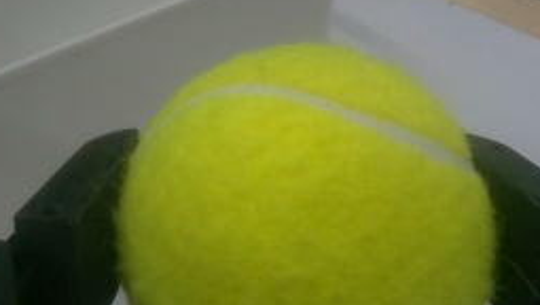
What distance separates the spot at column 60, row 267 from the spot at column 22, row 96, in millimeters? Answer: About 110 millimeters apart.
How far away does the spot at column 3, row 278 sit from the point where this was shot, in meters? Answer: Depth: 0.055 meters.
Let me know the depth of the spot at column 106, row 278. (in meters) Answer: The camera is 0.074 meters from the spot at column 106, row 278.
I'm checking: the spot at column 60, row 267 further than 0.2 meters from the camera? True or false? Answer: False.
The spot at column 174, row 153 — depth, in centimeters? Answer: The depth is 6.9 centimeters.
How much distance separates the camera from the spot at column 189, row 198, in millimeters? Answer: 66 millimeters from the camera.
